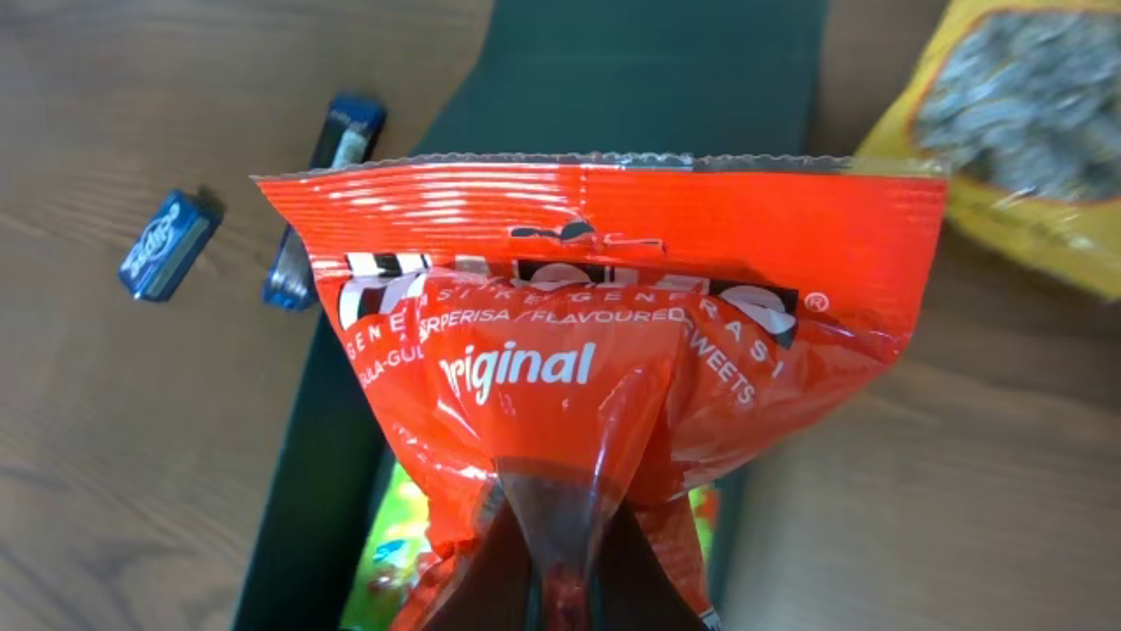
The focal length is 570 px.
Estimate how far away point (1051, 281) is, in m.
0.24
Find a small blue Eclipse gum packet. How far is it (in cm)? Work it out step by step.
Location: (181, 228)
Opposite edges: (133, 297), (198, 203)
Span in pixels = sqrt((198 - 133)^2 + (297 - 203)^2) = 114 px
Actual span ≈ 8.2 cm
Distance = focal length * actual span / span in pixels = 570 * 8.2 / 114 = 41.0 cm
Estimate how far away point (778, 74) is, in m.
0.29
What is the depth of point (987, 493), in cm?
22.9
